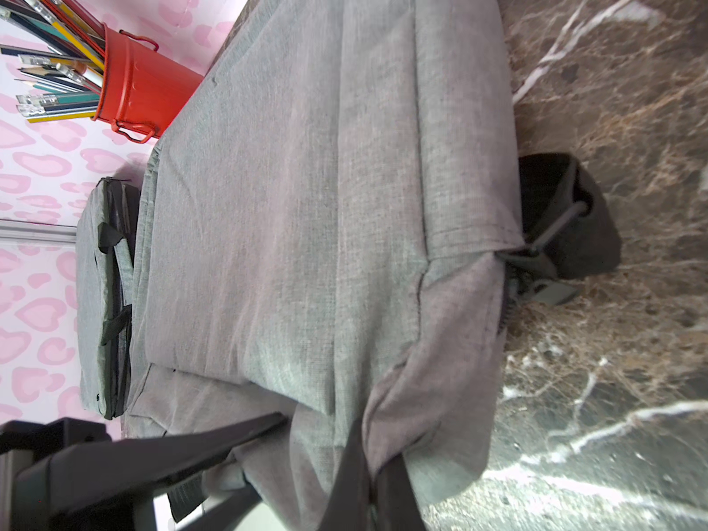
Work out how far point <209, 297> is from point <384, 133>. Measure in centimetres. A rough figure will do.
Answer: 18 cm
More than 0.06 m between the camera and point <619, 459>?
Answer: Yes.
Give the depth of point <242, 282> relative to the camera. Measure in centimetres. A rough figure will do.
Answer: The depth is 18 cm.
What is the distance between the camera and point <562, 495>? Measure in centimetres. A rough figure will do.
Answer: It's 15 cm away.
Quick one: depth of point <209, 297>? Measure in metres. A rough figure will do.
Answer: Close to 0.22 m.
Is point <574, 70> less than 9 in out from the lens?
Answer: Yes.
